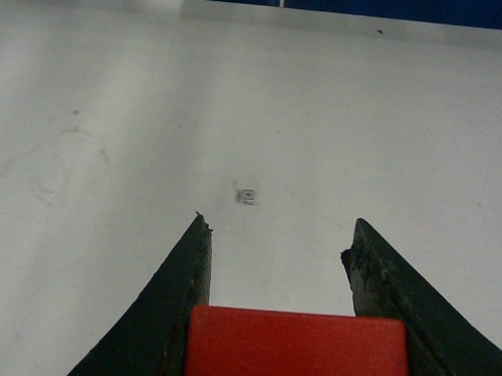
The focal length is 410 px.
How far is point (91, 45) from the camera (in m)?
0.396
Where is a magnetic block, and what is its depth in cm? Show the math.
Pixel: (295, 345)
Edge pixels: (187, 341), (405, 341)
Apparent span = 405 - 187 = 218 px
Real span ≈ 3.6 cm
Depth = focal length × real span / apparent span = 410 × 3.6 / 218 = 6.8 cm
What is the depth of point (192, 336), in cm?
6.5
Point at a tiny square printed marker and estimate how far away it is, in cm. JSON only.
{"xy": [246, 193], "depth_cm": 30.5}
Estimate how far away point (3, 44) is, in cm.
39.1
